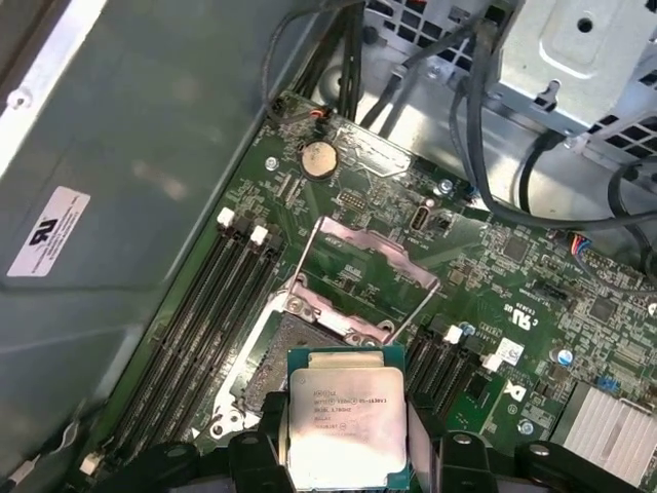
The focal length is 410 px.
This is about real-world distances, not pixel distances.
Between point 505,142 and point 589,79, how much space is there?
9.7cm

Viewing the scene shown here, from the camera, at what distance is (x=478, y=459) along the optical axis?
0.321 ft

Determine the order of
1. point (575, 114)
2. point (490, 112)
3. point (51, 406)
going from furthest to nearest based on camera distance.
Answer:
point (490, 112) → point (51, 406) → point (575, 114)

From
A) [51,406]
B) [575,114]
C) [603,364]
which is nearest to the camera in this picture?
[575,114]

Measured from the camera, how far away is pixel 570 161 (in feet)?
0.811

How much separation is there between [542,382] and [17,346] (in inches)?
9.59

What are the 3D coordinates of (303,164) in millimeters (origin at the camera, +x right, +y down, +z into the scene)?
(-13, -49, 232)

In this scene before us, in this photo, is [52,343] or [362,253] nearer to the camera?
[52,343]

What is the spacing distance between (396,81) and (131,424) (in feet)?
0.837

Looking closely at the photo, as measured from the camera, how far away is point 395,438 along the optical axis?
0.150 metres

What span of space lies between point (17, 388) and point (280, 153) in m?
0.164

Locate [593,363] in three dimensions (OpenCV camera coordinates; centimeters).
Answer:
(14.9, 6.2, 22.5)

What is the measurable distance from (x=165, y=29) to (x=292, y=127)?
0.384 ft

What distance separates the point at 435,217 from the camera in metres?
0.226

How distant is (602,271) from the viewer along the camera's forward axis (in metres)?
0.229

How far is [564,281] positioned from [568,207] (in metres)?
0.048

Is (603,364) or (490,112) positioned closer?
(603,364)

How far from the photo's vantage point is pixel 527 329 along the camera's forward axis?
8.93 inches

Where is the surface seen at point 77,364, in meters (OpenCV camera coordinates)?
(-0.112, 0.051, 0.182)

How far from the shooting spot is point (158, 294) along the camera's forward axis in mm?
225

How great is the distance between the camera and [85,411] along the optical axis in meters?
0.219

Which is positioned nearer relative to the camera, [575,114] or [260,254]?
[575,114]

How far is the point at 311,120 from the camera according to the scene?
0.237 meters
